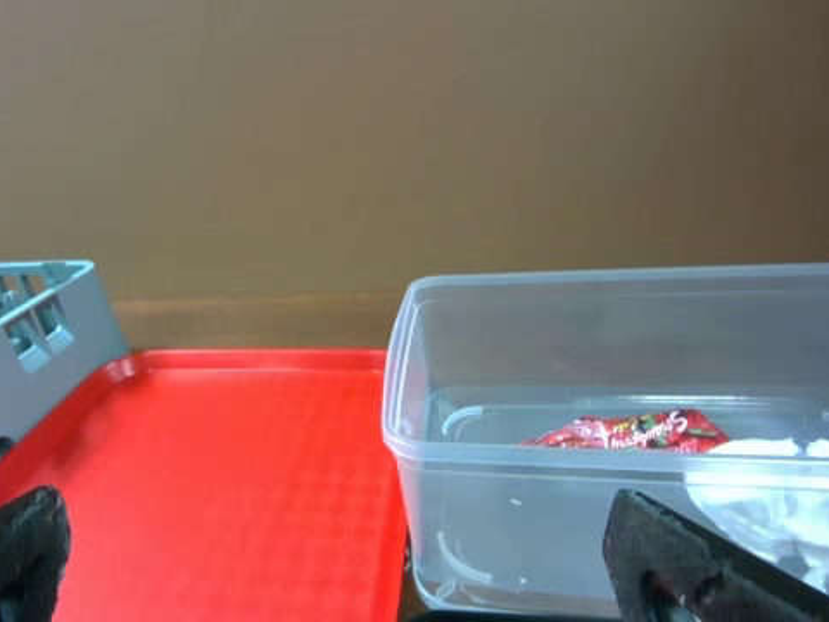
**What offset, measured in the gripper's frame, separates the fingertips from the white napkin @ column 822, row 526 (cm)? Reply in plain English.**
That's 19.0 cm to the right, 9.6 cm down and 9.3 cm forward.

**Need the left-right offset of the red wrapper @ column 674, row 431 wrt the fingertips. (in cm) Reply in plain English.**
21.0 cm to the right, approximately.

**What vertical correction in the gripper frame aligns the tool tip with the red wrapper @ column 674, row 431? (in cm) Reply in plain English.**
The up/down offset of the red wrapper @ column 674, row 431 from the tool axis, in the tool frame, is 14.2 cm down.

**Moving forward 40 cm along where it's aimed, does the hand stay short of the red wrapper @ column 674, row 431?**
no

